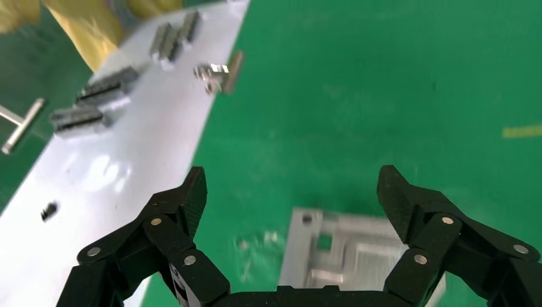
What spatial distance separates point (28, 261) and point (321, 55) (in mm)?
606

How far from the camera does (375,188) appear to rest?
0.25 m

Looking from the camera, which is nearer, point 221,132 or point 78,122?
point 221,132

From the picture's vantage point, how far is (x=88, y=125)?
573mm

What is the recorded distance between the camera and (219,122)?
1.118 feet

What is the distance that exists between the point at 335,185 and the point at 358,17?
24.0cm

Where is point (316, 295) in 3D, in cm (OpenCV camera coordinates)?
(1.2, 3.7, 7.3)

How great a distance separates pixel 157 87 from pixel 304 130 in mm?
429

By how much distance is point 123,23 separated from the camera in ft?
2.59

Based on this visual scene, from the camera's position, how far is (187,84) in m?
0.58

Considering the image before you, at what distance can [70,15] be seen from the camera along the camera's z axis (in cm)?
65.8

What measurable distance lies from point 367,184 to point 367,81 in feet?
0.41

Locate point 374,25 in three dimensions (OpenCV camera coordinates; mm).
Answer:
(129, -165, 347)

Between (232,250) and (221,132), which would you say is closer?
(232,250)

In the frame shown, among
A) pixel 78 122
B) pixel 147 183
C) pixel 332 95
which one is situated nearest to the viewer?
pixel 332 95

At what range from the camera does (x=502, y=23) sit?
11.62 inches

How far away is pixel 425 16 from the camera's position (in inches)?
13.06

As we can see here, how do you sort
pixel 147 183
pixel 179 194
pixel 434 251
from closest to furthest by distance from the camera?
1. pixel 434 251
2. pixel 179 194
3. pixel 147 183

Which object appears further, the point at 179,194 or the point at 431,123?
the point at 431,123

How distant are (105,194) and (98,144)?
0.13m

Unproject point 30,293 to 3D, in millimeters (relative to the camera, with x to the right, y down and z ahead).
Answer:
(-398, 225, 455)

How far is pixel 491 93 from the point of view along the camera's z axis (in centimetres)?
26.0

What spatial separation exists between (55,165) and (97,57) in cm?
33.3
